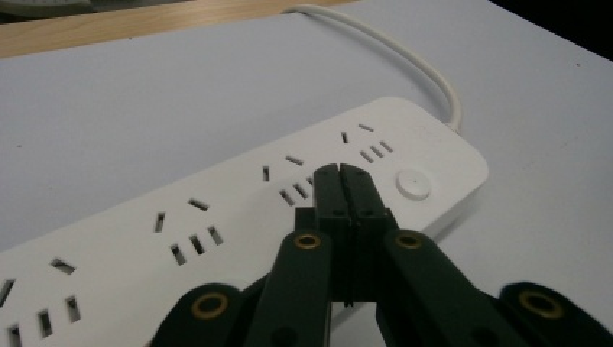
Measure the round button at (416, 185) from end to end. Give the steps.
Physical size ≈ 1.5 cm
Opposite edges: (396, 185), (430, 185)
Size in pixels = 430 − 396 = 34 px
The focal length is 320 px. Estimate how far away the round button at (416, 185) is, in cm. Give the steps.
Depth = focal length × physical size / size in pixels = 320 × 1.5 / 34 = 14.1 cm
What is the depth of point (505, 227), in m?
0.161
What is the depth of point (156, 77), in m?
0.206
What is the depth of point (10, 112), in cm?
17.0
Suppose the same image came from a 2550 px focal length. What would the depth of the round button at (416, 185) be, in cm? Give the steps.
Depth = focal length × physical size / size in pixels = 2550 × 1.5 / 34 = 112.5 cm
